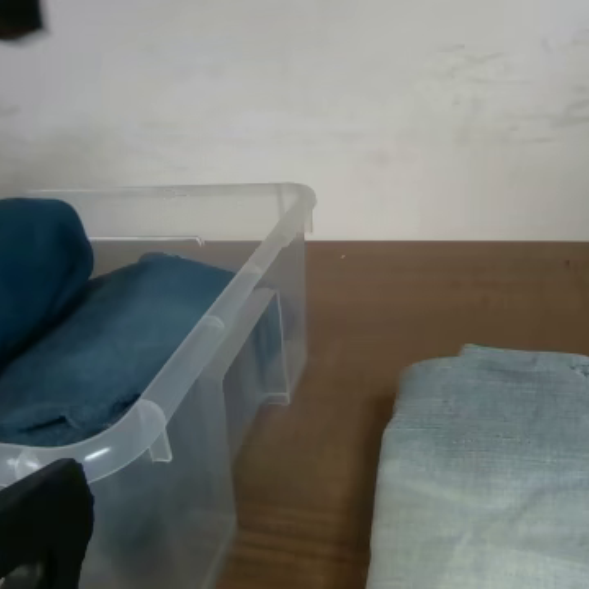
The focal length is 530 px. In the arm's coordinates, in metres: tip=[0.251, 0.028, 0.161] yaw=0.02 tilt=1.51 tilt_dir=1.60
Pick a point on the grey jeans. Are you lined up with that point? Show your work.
Grey jeans: at (522, 427)
Spot straight below the gripper: below the image
Offset right in the image ≈ 0.084 m
Offset up in the image ≈ 0.141 m
Image right, in the arm's axes = (cos(yaw), sin(yaw)) = (cos(0.02), sin(0.02)) = (1.000, 0.020)
Image up, in the arm's axes = (-sin(yaw), cos(yaw)) = (-0.020, 1.000)
Move = offset right × image right + offset up × image up = 0.084 × (1.000, 0.020) + 0.141 × (-0.020, 1.000) = (0.081, 0.143) m
New position = tip + move = (0.251, 0.028) + (0.081, 0.143) = (0.332, 0.171) m
Distance to move = √(0.081² + 0.143²) = 0.164 m
Lined up (within 0.02 m)? 0.164 ≥ 0.02, so no
